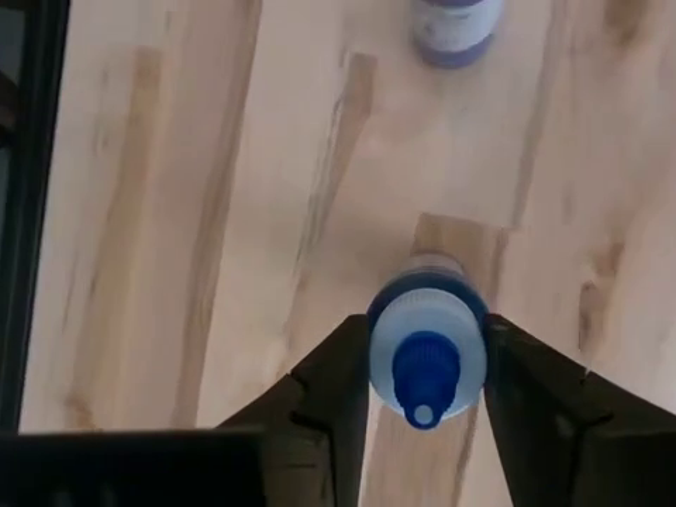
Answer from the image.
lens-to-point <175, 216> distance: 224 millimeters
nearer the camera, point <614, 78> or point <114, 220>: Point <614, 78>
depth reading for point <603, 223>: 183 millimeters
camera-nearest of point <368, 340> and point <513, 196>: Point <368, 340>
